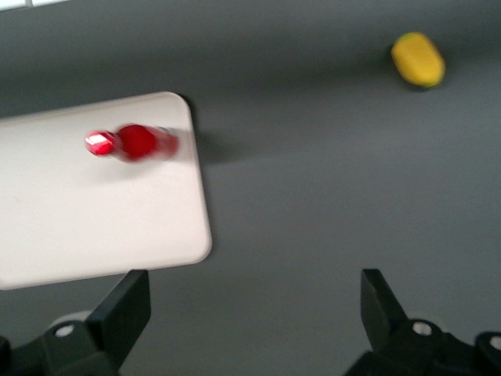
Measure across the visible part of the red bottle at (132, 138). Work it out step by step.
Physical span ≈ 4.4 cm
Endpoints: (132, 124), (132, 160)
Apparent span = 160 − 124 = 36 px
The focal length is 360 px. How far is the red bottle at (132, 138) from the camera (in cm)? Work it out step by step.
Distance from the camera = focal length × physical span / apparent span = 360 × 4.4 / 36 = 44.0 cm
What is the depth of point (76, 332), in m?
0.099
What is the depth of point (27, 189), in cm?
57.7
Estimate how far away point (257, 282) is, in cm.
56.4
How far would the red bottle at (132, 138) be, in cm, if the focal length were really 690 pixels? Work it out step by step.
Distance from the camera = focal length × physical span / apparent span = 690 × 4.4 / 36 = 84.3 cm
